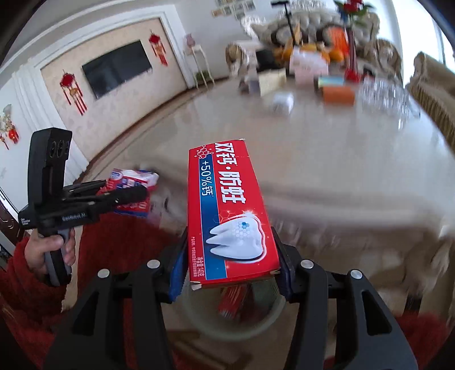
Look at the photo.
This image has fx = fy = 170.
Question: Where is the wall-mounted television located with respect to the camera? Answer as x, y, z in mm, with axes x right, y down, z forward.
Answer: [-1999, -2063, 2025]

